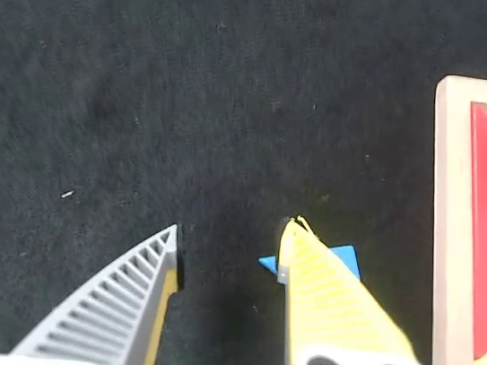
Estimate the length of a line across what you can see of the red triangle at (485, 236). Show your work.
Real size ≈ 9.3 cm
Edges: (485, 105), (485, 352)
Size in pixels = 352 − 105 = 247 px
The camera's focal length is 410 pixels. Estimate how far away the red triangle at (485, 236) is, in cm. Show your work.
Distance = focal length × real size ÷ size in pixels = 410 × 9.3 ÷ 247 = 15.4 cm
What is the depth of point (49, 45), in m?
0.174
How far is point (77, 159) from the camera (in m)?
0.162
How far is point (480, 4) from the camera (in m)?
0.180
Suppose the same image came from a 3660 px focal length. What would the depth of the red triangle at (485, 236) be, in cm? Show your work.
Distance = focal length × real size ÷ size in pixels = 3660 × 9.3 ÷ 247 = 137.8 cm
